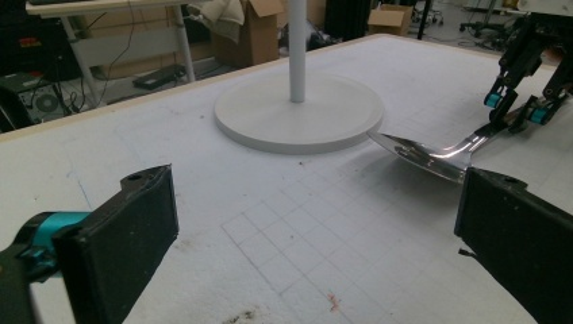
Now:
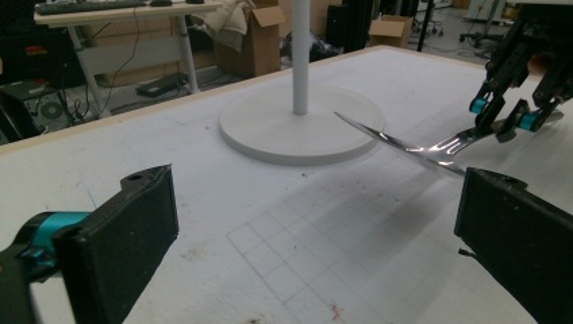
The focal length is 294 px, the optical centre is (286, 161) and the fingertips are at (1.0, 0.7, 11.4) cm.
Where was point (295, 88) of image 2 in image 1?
[292, 76]
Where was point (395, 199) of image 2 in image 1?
[394, 187]
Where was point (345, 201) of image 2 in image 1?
[343, 190]
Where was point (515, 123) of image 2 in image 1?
[527, 117]
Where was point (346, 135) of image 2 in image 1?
[345, 123]
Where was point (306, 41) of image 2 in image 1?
[303, 30]
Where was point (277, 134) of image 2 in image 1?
[274, 122]
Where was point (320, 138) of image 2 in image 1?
[318, 126]
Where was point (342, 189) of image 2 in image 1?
[340, 178]
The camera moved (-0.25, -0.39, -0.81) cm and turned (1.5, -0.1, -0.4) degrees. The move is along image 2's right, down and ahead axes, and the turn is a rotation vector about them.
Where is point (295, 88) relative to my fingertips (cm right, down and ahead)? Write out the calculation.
Match in image 1: (292, 76)
Lens distortion: small
Without the rotation = (292, 76) rotated by (-1.5, 0.1, 0.4) degrees = (293, 84)
Parallax in y = 84 - 88 = -4 px, too small to triangulate
Depth by eye: about 35.8 cm
Right of the camera = (x - centre x) * depth / focal length = (295 - 286) * 35.8 / 294 = 1.1 cm
Down from the camera = (y - centre y) * depth / focal length = (88 - 161) * 35.8 / 294 = -8.9 cm
From the fingertips = (right, down, depth) - fingertips = (1.1, -8.9, 35.8) - (1.0, 0.7, 11.4) = (0.1, -9.6, 24.4) cm
Would the fingertips close on that exact spot? no
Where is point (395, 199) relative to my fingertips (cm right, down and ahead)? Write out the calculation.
Match in image 1: (394, 187)
Lens distortion: small
Without the rotation = (394, 187) rotated by (-1.5, 0.1, 0.4) degrees = (395, 196)
Parallax in y = 196 - 199 = -3 px, too small to triangulate
Depth by eye: about 26.1 cm
Right of the camera = (x - centre x) * depth / focal length = (395 - 286) * 26.1 / 294 = 9.7 cm
Down from the camera = (y - centre y) * depth / focal length = (199 - 161) * 26.1 / 294 = 3.4 cm
From the fingertips = (right, down, depth) - fingertips = (9.7, 3.4, 26.1) - (1.0, 0.7, 11.4) = (8.7, 2.7, 14.7) cm
Would the fingertips close on that exact spot? no
